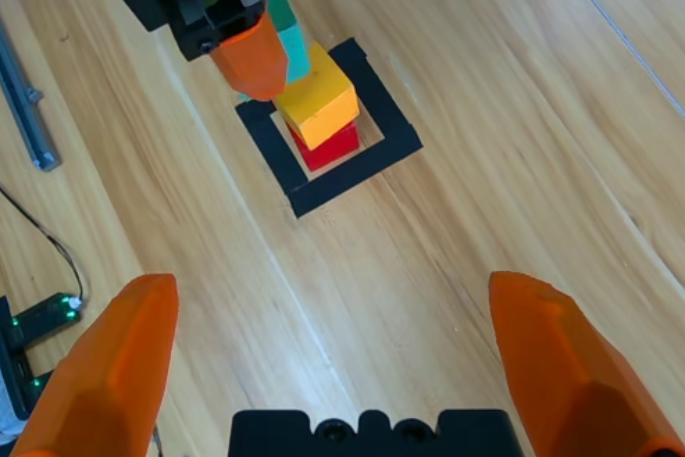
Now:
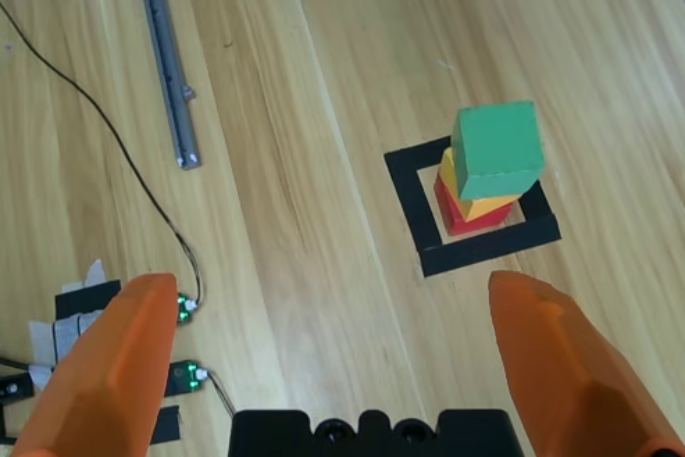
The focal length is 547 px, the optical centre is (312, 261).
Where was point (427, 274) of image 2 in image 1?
[299, 214]
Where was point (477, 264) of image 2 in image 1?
[345, 192]
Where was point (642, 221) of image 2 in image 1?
[498, 110]
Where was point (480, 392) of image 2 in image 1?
[373, 318]
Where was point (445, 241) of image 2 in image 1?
[310, 177]
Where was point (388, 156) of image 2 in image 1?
[239, 108]
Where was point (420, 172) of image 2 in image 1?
[273, 116]
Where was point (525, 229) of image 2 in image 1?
[386, 146]
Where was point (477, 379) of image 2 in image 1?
[370, 310]
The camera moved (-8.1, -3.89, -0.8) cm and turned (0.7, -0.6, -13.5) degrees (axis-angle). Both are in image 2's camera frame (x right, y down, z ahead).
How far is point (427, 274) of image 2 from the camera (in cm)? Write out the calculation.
Same point in image 1: (299, 214)
Lens distortion: small
Corrected for the turn = (299, 214) rotated by (-0.7, 0.6, 13.5) degrees = (315, 220)
Shift in x = 315 - 427 = -112 px
Pixels from centre = 315 - 312 = 3 px
Depth = (focal length × move right - pixels from centre × move ahead) / shift = (547 × (-8.1) - 3 × (-0.8)) / (-112) = (-4430.7 - (-2.4)) / (-112) = -4428.3 / (-112) = 39.5 cm
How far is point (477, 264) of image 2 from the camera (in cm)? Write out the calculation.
Same point in image 1: (345, 192)
Lens distortion: small
Corrected for the turn = (345, 192) rotated by (-0.7, 0.6, 13.5) degrees = (365, 209)
Shift in x = 365 - 477 = -112 px
Pixels from centre = 365 - 312 = 53 px
Depth = (focal length × move right - pixels from centre × move ahead) / shift = (547 × (-8.1) - 53 × (-0.8)) / (-112) = (-4430.7 - (-42.4)) / (-112) = -4388.3 / (-112) = 39.2 cm
